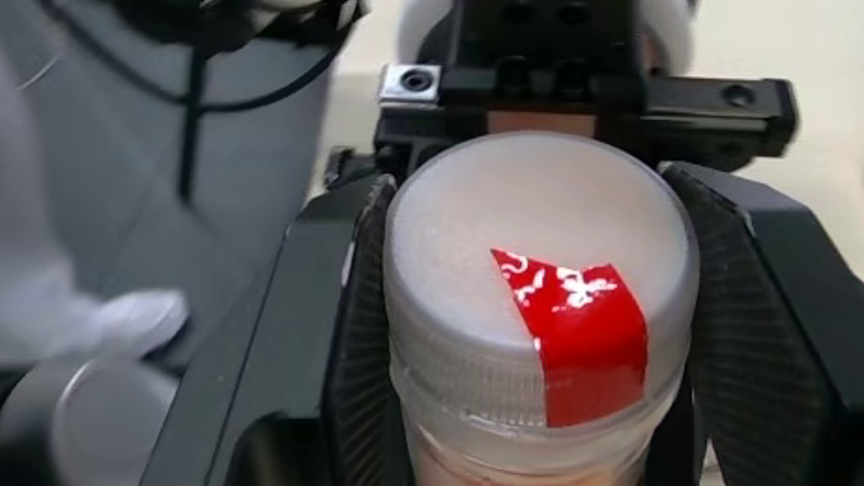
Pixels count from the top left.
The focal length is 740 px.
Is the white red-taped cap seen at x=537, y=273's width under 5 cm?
Yep.
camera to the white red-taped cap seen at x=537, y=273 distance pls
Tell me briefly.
The distance from the camera to the white red-taped cap seen at x=537, y=273 is 7.9 cm.
